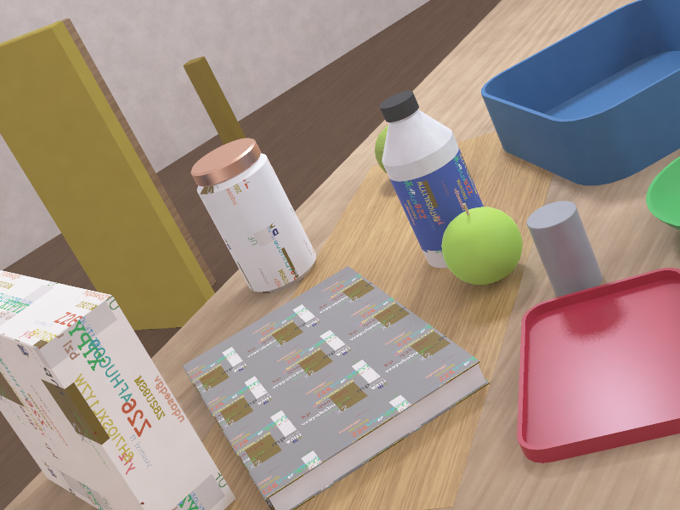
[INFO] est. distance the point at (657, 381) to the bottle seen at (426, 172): 11 in
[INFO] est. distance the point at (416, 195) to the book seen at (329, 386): 7 in
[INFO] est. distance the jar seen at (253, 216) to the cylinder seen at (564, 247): 13 in
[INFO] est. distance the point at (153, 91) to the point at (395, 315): 149 in
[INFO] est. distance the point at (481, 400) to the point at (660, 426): 6 in
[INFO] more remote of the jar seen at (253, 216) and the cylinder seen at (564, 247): The jar
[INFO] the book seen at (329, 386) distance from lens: 30 in
